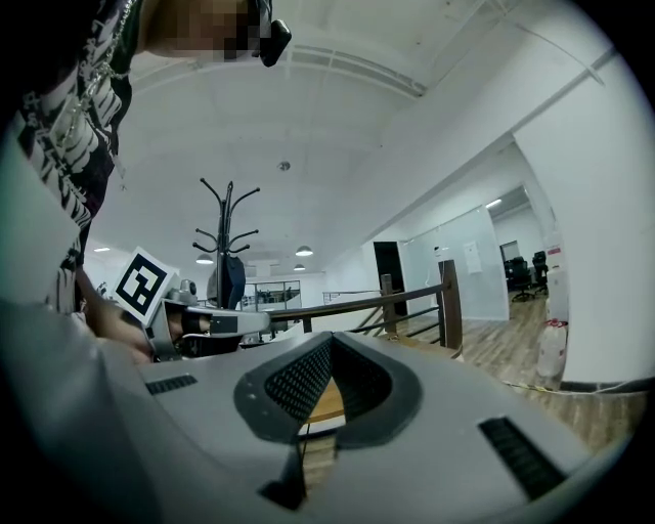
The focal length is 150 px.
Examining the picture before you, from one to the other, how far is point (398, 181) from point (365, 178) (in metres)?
1.087

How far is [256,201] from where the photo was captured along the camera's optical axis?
11.974ft

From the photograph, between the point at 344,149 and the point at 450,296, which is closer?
the point at 450,296

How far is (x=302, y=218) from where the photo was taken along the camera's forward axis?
15.762 ft

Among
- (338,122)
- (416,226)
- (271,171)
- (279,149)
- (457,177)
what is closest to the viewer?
(457,177)

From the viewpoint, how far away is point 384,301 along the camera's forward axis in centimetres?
125.6

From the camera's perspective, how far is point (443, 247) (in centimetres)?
342.8

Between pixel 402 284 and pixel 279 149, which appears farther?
pixel 402 284

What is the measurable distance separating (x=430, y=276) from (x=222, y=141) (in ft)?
18.283

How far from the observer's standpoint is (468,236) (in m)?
2.772

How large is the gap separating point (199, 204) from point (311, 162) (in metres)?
3.069

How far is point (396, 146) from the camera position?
206.4cm

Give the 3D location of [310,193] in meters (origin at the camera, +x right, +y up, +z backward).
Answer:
(-0.556, 1.618, -3.790)

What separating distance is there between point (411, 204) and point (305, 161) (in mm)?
2191

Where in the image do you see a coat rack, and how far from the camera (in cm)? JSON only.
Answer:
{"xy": [228, 220], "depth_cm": 67.1}

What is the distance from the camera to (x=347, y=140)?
2.410m

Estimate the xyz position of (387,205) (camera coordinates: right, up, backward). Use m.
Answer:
(0.948, 0.888, -2.505)

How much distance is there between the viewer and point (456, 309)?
1472mm
